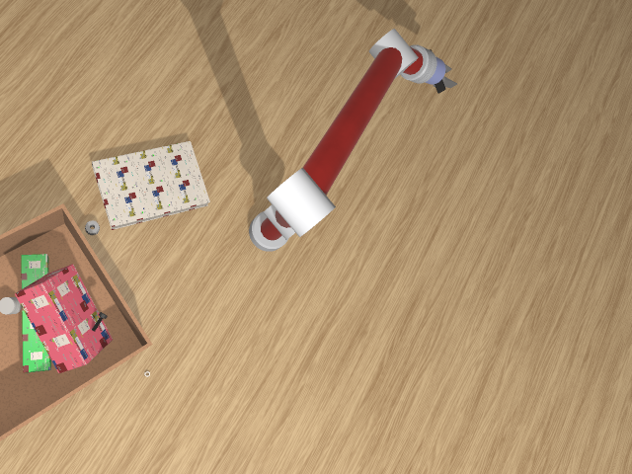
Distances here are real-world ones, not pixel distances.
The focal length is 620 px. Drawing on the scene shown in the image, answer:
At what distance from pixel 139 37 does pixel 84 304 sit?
1.995 ft

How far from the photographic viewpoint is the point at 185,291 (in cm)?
127.7

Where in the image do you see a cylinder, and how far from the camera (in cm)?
(10, 305), 113.3 cm

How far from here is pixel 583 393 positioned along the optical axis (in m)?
1.546

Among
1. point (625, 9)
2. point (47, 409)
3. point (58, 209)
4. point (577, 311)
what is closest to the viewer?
point (47, 409)

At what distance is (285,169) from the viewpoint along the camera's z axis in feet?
4.628

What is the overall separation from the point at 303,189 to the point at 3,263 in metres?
0.678

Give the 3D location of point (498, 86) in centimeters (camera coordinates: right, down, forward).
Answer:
(48.8, -40.3, 166.8)

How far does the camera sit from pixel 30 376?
1.147 meters

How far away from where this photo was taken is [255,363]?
129.2cm

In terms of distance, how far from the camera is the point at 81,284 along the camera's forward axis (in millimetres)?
1141

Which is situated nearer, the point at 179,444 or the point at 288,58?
the point at 179,444

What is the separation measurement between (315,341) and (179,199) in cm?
41.7

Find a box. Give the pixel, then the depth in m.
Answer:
(64, 318), 1.070 m

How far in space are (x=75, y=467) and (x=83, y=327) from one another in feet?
0.873

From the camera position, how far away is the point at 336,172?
901 mm

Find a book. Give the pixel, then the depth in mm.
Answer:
(150, 185), 1273 mm

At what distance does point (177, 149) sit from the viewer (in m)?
1.308

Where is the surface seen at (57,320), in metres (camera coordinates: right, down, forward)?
(-0.442, 0.143, 1.066)

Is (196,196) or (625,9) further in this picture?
(625,9)
